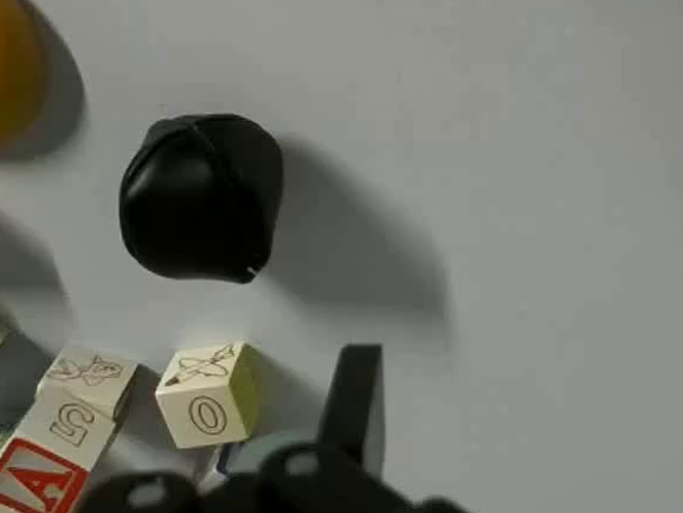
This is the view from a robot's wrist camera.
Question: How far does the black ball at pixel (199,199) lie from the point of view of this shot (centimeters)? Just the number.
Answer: 28.3

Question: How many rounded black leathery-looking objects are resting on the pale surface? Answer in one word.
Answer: One

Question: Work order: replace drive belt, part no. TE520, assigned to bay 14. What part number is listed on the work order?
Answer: TE520

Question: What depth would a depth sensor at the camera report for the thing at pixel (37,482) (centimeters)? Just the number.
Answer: 34.7

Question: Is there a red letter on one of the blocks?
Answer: Yes, there is.

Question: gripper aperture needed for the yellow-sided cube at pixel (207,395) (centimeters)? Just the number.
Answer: 3.9

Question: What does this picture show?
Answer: A pale surface seen from a gripper's camera, with a rounded black object, several printed toy blocks and part of an orange object at the edge.

